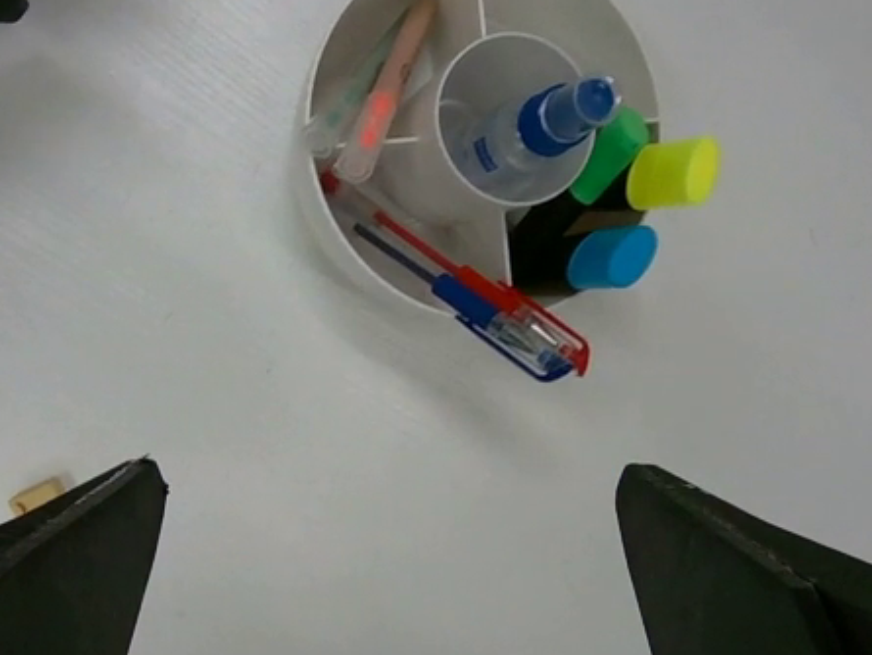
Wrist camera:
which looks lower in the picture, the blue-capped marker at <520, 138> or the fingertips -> The fingertips.
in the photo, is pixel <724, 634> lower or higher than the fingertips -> Lower.
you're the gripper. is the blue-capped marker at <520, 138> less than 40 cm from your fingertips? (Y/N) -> Y.
